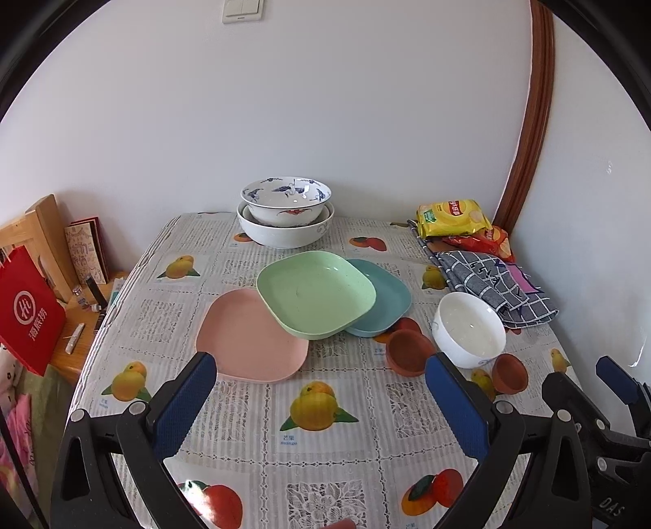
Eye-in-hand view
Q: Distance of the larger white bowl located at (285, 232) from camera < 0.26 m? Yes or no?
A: No
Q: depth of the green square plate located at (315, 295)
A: 0.356 m
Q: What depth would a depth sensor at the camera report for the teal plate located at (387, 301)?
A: 0.397 m
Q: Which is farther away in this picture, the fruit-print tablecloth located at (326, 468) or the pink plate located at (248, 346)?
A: The pink plate
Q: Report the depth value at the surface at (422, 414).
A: 0.262 m
